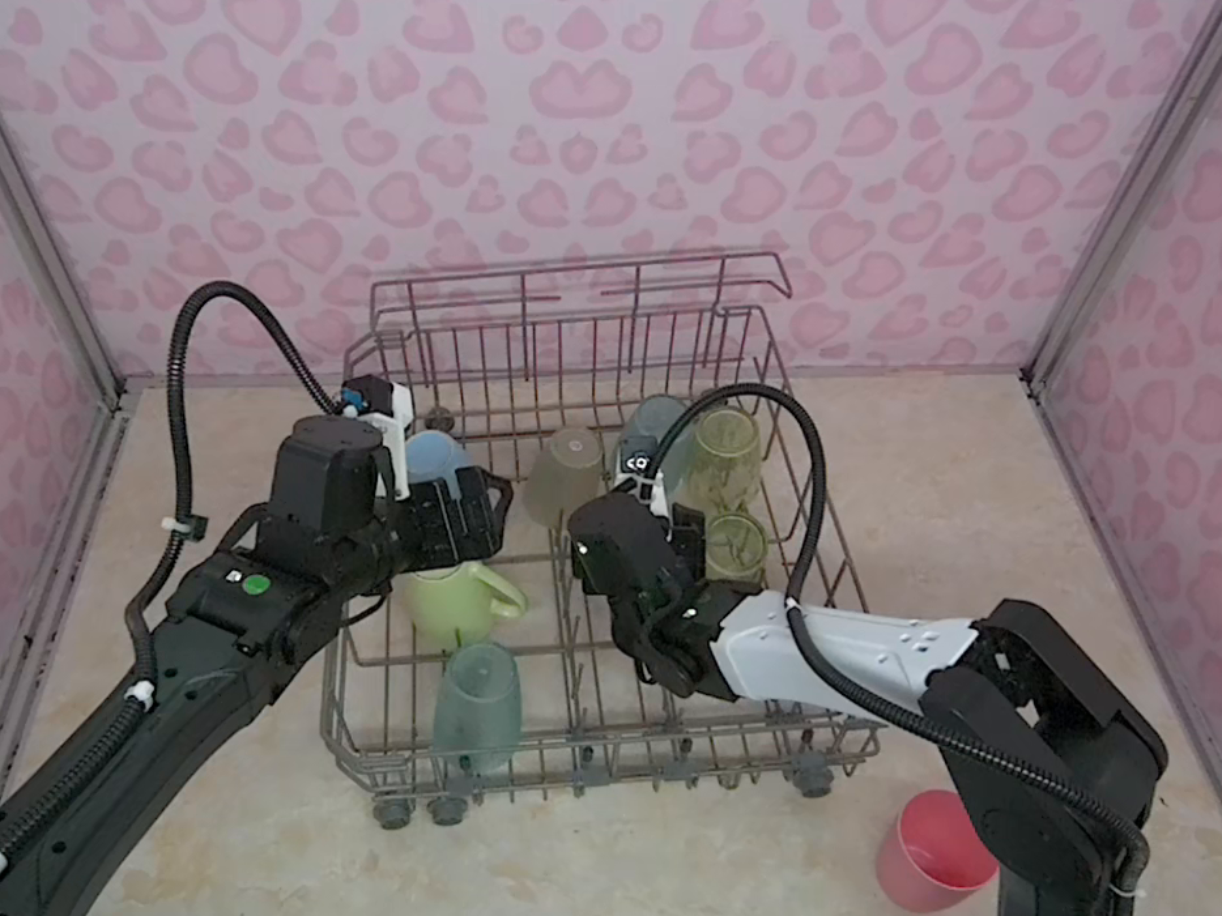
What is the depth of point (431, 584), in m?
0.88
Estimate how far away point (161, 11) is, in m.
0.91
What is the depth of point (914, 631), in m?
0.57
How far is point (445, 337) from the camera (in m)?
1.07
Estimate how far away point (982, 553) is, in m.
1.07
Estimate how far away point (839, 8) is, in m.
0.93
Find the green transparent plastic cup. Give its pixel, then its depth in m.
(726, 465), 1.005 m
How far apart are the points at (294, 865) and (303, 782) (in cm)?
7.6
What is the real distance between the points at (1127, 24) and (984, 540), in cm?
52.8
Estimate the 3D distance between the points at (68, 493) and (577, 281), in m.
0.66
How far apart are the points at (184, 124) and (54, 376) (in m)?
0.36
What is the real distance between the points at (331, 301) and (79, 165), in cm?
30.1
